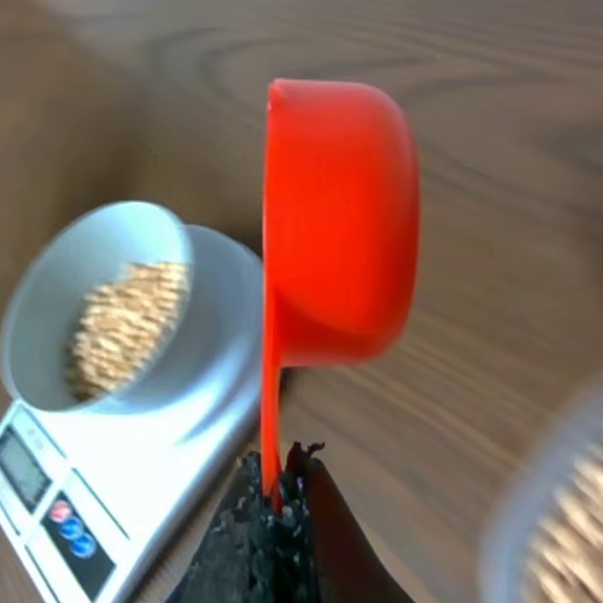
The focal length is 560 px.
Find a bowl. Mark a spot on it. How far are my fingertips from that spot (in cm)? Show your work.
Where the fingertips would meet: at (263, 514), depth ≈ 9.5 cm
Bowl: at (128, 232), depth ≈ 32.2 cm
Forward = object depth − fingertip depth = 32.2 − 9.5 = 22.7 cm
Right of the fingertips ≈ -7.8 cm
Down from the fingertips ≈ -7.8 cm
Straight-line distance = √(forward² + right² + down²) = √(22.7² + (-7.8)² + (-7.8)²) = 25.2 cm
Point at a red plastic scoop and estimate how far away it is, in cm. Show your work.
Location: (341, 199)
Edges: (264, 286), (413, 288)
Size in pixels = √((413 − 264)² + (288 − 286)²) = 149 px
True size ≈ 3.0 cm
Distance from the camera = focal length × true size / size in pixels = 560 × 3.0 / 149 = 11.3 cm
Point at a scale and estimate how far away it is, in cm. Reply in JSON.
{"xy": [94, 477], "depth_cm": 31.6}
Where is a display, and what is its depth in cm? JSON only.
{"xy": [30, 481], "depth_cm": 34.3}
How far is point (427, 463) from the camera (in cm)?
25.8
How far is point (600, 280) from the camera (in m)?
0.259
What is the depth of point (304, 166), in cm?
10.6
